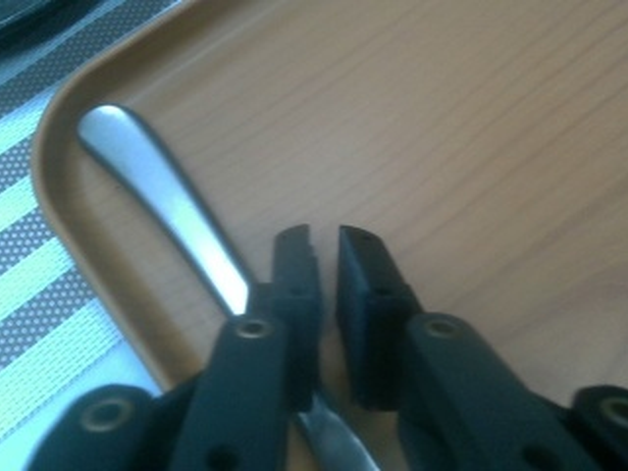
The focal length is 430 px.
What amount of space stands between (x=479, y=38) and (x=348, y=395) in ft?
0.378

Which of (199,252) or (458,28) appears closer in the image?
(199,252)

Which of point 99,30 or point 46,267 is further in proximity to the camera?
point 99,30

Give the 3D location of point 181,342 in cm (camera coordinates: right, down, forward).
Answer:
(-3.4, 2.8, 10.8)

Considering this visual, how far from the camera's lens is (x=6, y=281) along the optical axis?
11.2 centimetres

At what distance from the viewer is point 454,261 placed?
11.8 centimetres

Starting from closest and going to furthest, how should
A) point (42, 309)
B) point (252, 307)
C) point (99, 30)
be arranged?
point (252, 307) < point (42, 309) < point (99, 30)

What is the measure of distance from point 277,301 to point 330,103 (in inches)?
2.96

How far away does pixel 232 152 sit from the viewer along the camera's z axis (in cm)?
12.3

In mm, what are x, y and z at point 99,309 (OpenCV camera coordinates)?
(-58, 20, 112)

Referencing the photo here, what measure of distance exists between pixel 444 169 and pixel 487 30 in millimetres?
51

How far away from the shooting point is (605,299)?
0.118 m

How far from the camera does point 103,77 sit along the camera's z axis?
119mm

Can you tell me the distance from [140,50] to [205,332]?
84 millimetres

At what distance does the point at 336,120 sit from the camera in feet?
0.418

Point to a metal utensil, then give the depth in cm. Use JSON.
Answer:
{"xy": [161, 201], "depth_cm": 11.4}

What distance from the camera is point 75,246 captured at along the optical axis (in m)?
0.103

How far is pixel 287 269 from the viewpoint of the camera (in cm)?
8.3
